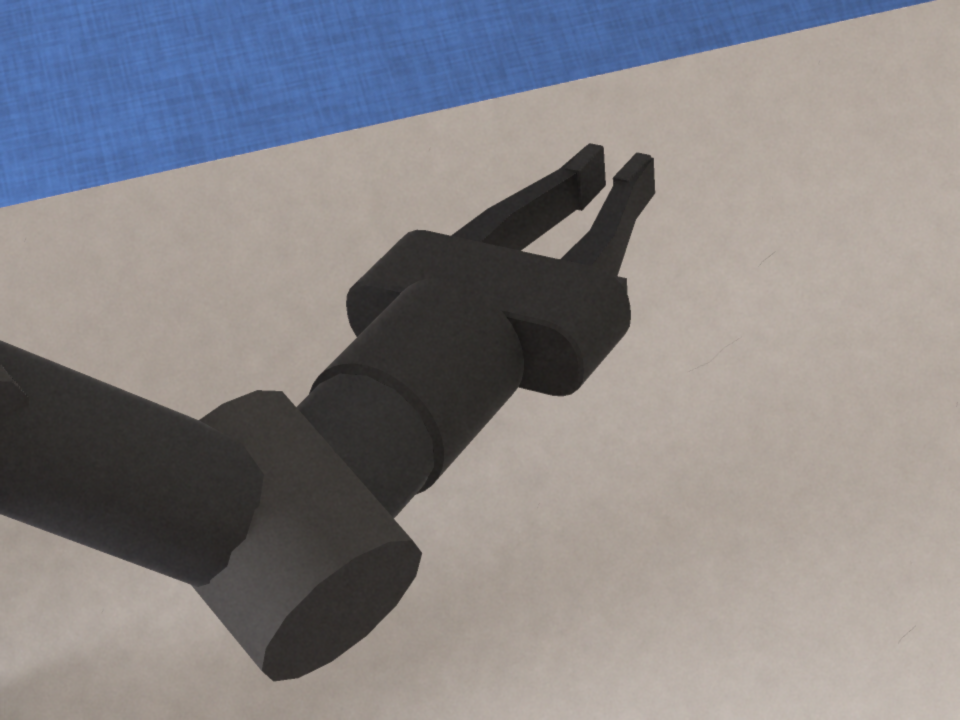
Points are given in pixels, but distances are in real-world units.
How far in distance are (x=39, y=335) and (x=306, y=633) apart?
0.419 metres

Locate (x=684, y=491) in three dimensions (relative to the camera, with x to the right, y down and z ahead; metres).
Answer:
(0.101, 0.065, 1.277)

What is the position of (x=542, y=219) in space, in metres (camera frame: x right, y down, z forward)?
(0.028, -0.063, 1.161)

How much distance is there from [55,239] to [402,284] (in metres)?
0.329

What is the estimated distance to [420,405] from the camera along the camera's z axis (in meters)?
1.008

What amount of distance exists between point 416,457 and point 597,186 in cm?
23.4

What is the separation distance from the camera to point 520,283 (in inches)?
42.46

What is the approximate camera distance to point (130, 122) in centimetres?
238.5

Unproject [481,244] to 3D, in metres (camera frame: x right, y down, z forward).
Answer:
(0.001, -0.050, 1.107)

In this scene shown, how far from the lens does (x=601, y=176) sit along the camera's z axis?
1.191 m

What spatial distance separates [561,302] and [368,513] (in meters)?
0.157

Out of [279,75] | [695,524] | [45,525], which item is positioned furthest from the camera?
[279,75]

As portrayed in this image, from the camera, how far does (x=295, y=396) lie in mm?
1305

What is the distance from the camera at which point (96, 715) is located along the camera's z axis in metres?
1.222

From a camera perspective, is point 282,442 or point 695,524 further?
point 695,524

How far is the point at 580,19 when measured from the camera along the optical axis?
7.999 feet

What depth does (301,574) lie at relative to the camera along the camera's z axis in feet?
3.054

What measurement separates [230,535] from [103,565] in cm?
33.6

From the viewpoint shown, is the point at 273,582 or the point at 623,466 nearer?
the point at 273,582

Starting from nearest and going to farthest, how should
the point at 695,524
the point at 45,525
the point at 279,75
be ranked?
the point at 45,525, the point at 695,524, the point at 279,75

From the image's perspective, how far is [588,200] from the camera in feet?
3.885

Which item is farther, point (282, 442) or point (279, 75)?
point (279, 75)

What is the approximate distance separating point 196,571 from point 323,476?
2.29 inches
